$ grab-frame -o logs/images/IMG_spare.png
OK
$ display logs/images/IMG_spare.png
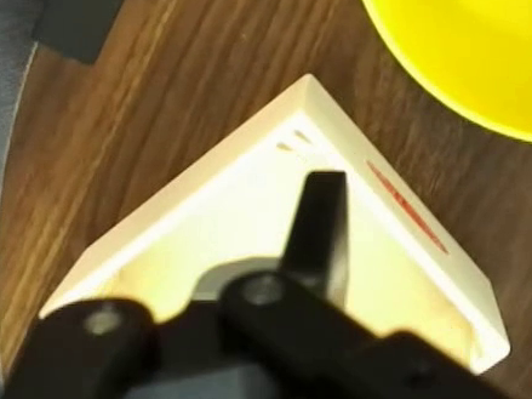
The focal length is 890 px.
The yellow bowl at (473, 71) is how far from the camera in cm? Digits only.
33.3
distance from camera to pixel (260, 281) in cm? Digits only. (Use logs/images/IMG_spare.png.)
11.9
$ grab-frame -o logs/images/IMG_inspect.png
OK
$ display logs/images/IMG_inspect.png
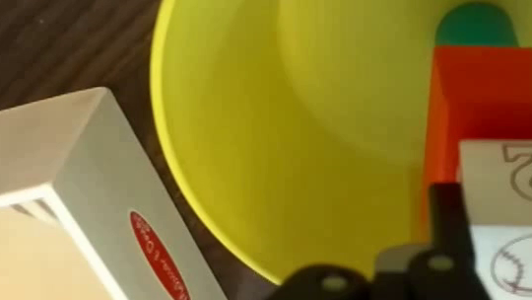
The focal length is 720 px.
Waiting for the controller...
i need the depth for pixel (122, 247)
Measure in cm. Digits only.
27.2
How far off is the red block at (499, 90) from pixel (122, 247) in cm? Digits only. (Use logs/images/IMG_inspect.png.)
15.5
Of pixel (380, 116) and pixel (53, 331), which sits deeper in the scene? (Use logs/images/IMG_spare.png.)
pixel (380, 116)
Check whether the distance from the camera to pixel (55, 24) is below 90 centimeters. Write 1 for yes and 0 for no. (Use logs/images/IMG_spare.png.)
1
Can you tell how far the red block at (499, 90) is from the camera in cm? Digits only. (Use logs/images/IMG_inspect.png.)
17.3
